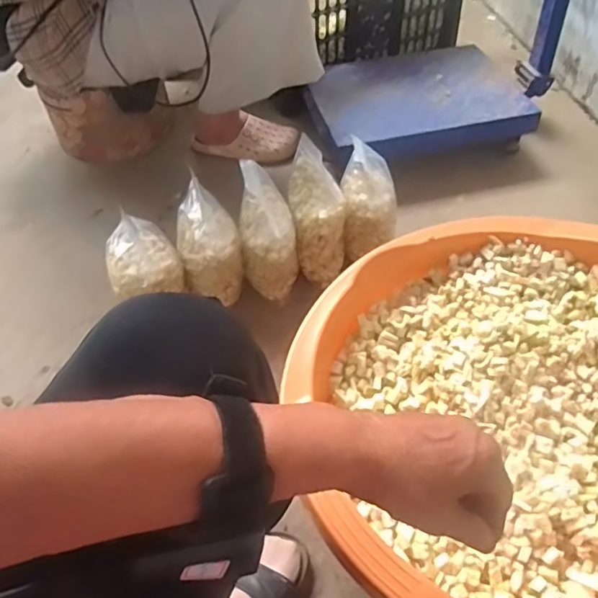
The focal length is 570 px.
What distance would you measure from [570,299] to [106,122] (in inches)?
36.37

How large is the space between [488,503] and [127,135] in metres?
1.070

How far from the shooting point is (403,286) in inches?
29.34

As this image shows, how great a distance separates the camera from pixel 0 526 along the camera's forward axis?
22.6 centimetres

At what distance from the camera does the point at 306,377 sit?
1.967ft

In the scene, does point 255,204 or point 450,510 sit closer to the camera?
point 450,510

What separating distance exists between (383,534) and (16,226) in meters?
0.921

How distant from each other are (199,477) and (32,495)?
70mm

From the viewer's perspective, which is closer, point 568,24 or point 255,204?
point 255,204

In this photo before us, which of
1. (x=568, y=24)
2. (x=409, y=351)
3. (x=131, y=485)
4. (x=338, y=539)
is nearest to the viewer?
(x=131, y=485)

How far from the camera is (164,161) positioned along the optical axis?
121.9 centimetres

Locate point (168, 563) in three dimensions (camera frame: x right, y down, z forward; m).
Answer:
(-0.065, 0.132, 0.282)

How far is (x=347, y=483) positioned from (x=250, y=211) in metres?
0.619

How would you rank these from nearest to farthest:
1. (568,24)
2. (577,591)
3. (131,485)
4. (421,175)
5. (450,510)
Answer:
(131,485)
(450,510)
(577,591)
(421,175)
(568,24)

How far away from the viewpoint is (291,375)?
601 millimetres

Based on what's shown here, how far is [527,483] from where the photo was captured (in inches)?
22.91

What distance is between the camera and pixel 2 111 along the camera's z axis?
136.3 centimetres

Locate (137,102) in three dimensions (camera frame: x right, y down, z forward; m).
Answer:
(-0.323, -0.394, 1.135)

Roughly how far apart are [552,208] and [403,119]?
0.329 meters

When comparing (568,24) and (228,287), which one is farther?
(568,24)

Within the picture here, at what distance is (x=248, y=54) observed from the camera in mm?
967

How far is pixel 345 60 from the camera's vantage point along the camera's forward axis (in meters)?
1.278

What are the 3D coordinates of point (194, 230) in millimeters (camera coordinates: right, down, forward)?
(-154, -101, 832)
